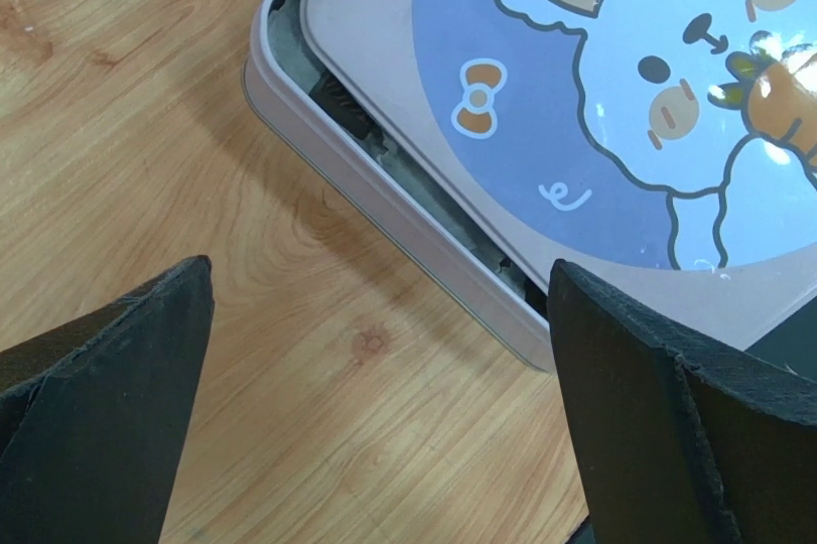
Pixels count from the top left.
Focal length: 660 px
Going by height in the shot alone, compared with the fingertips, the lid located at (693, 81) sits higher.
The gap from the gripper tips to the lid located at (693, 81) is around 11 centimetres.
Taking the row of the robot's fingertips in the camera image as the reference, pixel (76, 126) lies above it.
